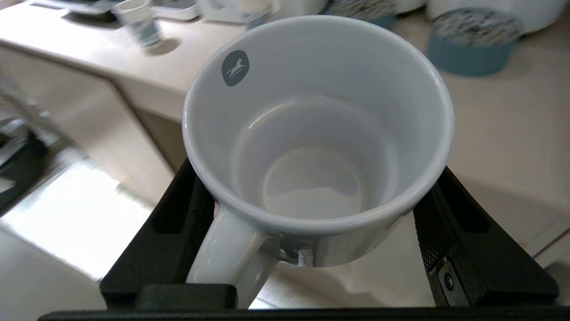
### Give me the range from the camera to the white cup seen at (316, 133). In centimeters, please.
13.4 cm

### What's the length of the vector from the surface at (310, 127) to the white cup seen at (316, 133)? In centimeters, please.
0.4 cm

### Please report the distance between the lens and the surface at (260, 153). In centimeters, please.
12.8 cm

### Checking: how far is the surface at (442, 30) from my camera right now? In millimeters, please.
443 mm

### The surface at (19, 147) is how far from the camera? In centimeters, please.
163.5 cm

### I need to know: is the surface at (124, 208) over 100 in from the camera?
Nope

